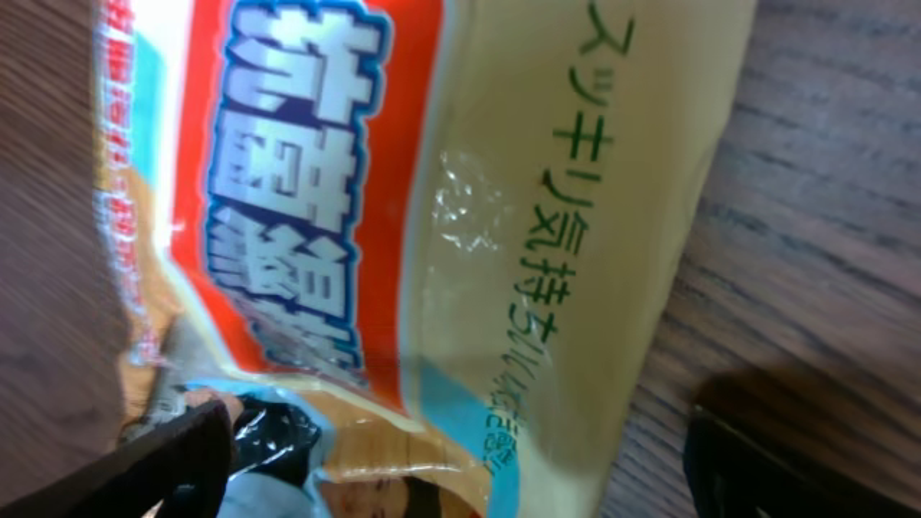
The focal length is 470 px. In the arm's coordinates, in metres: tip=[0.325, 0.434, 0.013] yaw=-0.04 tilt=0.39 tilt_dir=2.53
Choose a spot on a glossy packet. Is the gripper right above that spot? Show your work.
Glossy packet: pixel (400, 174)
Spot straight below the gripper: (455, 428)
Error right in the image: about -0.001 m
Error up in the image: about 0.052 m
Image right, in the arm's axes = (cos(yaw), sin(yaw)) = (cos(-0.04), sin(-0.04)) = (0.999, -0.040)
Image up, in the arm's axes = (-sin(yaw), cos(yaw)) = (0.040, 0.999)
Move = error right * image right + error up * image up = -0.001 * (0.999, -0.040) + 0.052 * (0.040, 0.999) = (0.001, 0.052) m
Target = tip + move = (0.325, 0.434) + (0.001, 0.052) = (0.326, 0.486) m
Distance to move = sqrt(0.001^2 + 0.052^2) = 0.052 m
Lined up (within 0.02 m)? 0.052 >= 0.02, so no
